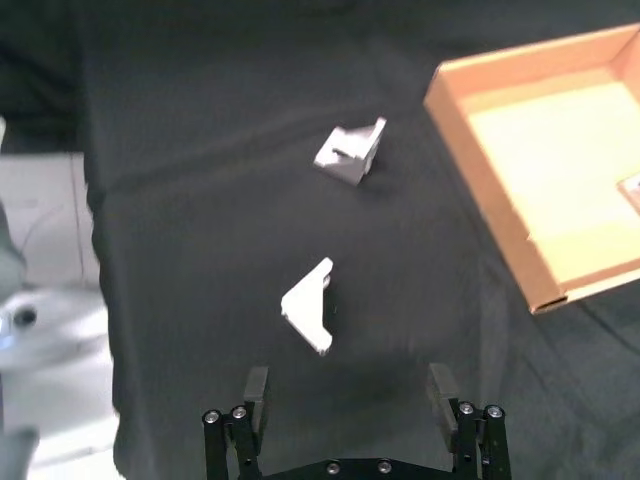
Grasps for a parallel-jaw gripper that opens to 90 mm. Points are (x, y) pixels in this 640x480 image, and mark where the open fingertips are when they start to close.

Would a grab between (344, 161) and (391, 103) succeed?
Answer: No

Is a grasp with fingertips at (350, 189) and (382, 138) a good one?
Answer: Yes

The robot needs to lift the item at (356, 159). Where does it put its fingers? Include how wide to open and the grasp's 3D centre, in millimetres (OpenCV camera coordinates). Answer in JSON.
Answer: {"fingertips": [[320, 143], [387, 159]], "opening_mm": 54, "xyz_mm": [27, -70, 307]}

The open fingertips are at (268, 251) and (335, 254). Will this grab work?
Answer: No

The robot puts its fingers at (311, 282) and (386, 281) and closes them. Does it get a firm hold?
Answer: No

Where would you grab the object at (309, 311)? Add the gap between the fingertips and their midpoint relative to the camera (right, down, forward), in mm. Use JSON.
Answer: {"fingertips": [[266, 310], [336, 310]], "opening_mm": 46, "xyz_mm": [-12, 46, 260]}

